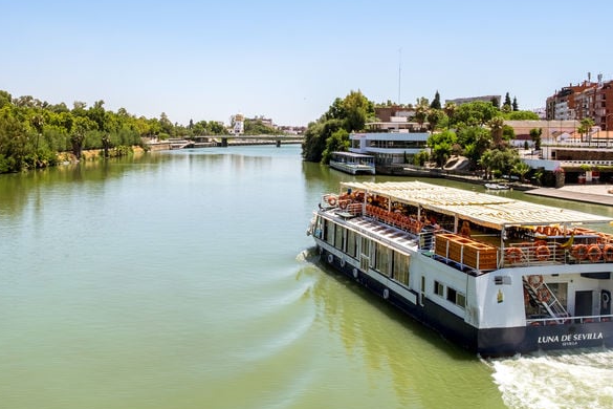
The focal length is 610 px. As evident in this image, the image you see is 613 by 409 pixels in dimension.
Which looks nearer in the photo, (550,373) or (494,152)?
(550,373)

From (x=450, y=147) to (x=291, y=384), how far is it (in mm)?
65141

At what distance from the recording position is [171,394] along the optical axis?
48.1 ft

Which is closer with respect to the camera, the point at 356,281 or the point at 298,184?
the point at 356,281

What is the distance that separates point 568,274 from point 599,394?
347cm

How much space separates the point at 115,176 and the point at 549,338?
218 ft

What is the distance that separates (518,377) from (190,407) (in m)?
7.81

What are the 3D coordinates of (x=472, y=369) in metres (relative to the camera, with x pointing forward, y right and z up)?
(15.95, 4.10, -4.09)

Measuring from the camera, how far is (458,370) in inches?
632

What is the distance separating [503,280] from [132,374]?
9.69m

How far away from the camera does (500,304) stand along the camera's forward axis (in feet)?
52.0

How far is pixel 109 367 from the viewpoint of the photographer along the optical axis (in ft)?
53.0

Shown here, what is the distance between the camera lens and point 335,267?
26.3 meters

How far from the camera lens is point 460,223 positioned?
21.0 metres

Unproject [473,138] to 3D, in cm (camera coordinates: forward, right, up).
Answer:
(7783, 2087, 838)

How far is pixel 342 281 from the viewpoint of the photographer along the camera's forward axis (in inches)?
974

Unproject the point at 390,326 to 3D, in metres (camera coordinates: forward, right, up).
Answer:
(19.47, 2.56, -3.75)

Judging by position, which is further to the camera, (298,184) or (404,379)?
(298,184)

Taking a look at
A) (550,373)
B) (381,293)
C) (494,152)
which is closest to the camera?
(550,373)

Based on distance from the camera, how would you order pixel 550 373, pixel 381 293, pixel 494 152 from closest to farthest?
1. pixel 550 373
2. pixel 381 293
3. pixel 494 152

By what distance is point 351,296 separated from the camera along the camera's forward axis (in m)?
22.8

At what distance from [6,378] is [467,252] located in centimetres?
1227

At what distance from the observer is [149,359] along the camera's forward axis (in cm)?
1671
